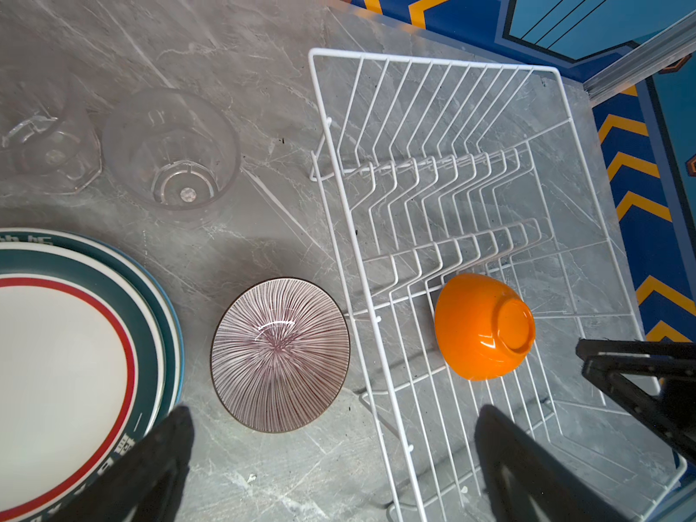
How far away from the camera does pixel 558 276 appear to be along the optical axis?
0.487 m

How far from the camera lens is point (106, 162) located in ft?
0.819

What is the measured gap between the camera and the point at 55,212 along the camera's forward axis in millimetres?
232

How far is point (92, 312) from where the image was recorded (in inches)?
8.30

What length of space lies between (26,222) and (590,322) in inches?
28.49

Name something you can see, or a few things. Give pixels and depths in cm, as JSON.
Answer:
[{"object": "dark-ringed plate", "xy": [33, 361], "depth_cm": 19.6}]

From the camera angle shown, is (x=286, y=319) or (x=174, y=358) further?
(x=286, y=319)

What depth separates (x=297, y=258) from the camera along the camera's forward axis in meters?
0.313

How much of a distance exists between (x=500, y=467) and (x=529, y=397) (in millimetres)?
405

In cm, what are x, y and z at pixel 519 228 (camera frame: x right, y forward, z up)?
(26.7, 46.8, 4.9)

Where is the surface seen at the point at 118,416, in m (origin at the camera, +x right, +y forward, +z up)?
(-0.166, 0.207, -0.105)

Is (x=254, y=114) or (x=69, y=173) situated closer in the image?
(x=69, y=173)

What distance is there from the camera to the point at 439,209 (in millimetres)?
405

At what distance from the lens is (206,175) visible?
0.936ft

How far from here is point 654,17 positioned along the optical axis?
20.68 inches

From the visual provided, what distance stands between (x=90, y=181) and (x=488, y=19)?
60.0cm

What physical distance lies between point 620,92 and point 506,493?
86.0cm

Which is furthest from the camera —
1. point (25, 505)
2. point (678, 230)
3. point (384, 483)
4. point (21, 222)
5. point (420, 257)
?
point (678, 230)
